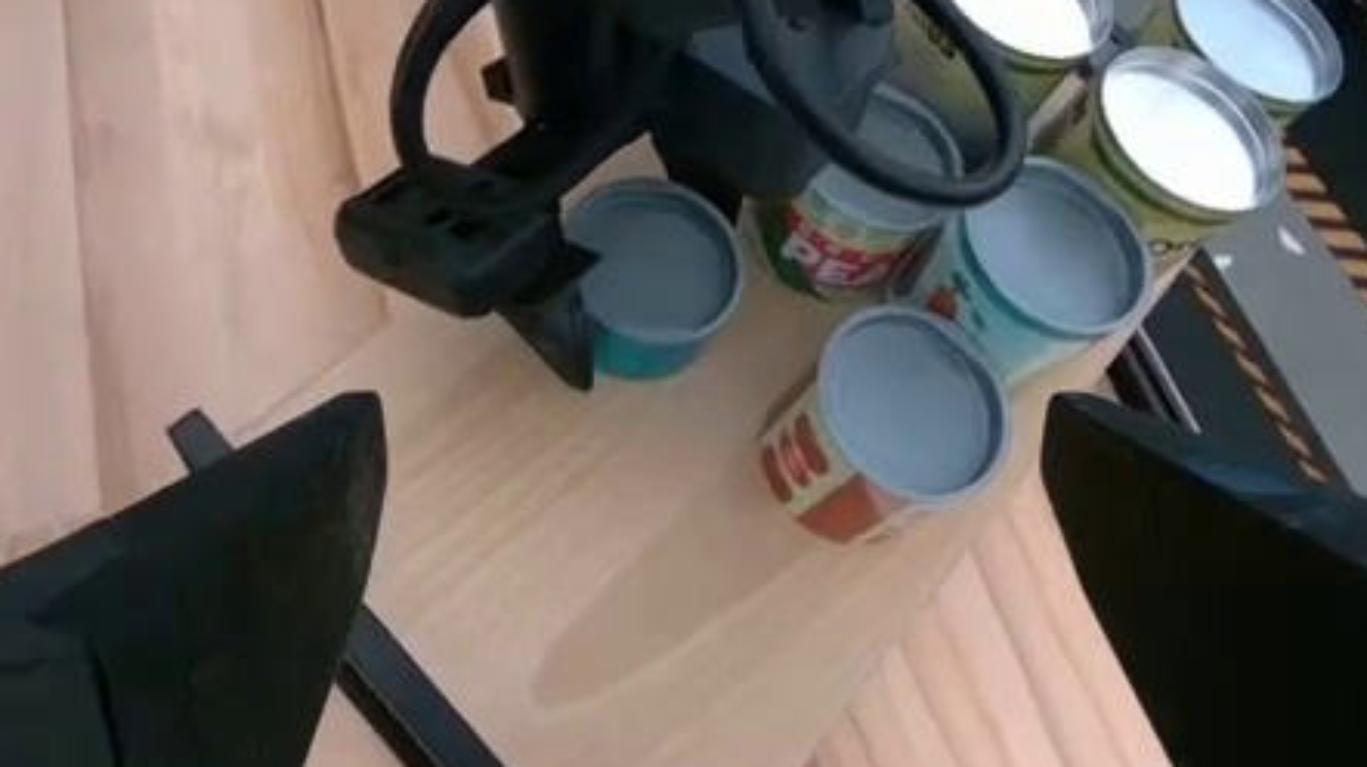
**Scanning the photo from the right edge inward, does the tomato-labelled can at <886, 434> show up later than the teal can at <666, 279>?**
no

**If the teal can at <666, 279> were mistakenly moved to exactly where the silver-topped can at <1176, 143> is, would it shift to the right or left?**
right

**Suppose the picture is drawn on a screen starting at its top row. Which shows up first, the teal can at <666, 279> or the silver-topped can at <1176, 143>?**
the silver-topped can

